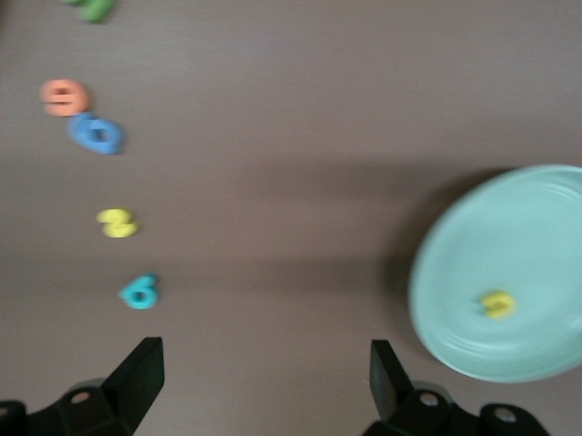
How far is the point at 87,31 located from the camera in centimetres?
25.0

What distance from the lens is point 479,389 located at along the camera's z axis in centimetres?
35.7

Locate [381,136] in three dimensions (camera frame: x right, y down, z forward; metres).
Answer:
(0.070, -0.065, 0.278)

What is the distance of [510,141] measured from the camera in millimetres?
281

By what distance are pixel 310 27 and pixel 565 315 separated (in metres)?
0.338

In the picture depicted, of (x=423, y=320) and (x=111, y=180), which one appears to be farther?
(x=423, y=320)

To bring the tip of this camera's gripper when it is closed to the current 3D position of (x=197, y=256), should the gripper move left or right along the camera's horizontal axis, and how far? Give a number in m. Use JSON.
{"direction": "left", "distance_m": 0.072}

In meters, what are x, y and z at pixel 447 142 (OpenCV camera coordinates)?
(0.124, -0.062, 0.280)

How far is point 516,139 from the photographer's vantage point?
28.1cm

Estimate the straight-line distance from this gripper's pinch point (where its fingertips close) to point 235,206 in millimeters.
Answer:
151

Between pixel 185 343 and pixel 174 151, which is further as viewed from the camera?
pixel 185 343

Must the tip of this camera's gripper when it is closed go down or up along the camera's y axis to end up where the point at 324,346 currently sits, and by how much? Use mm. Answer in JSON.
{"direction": "down", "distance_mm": 62}

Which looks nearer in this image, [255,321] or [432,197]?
[432,197]

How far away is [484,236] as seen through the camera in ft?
0.975

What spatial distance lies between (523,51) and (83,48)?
1.066 feet

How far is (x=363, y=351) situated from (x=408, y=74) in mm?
250

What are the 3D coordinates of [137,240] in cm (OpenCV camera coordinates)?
(-13.3, 1.8, 29.9)

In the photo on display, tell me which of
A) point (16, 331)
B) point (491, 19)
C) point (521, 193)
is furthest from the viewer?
point (16, 331)

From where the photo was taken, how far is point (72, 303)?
0.316 m

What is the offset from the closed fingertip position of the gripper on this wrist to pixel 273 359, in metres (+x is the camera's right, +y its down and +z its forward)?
(-0.009, 0.076, 0.176)

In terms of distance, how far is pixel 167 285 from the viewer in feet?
1.027

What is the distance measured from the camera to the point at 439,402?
0.334 feet

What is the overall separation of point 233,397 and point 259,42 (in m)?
0.326

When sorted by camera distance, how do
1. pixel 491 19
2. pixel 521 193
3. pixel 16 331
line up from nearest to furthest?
pixel 491 19 → pixel 521 193 → pixel 16 331

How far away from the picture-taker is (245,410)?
1.177 ft

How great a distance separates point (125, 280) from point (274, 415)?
0.670 feet

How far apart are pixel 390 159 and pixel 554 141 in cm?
13.4
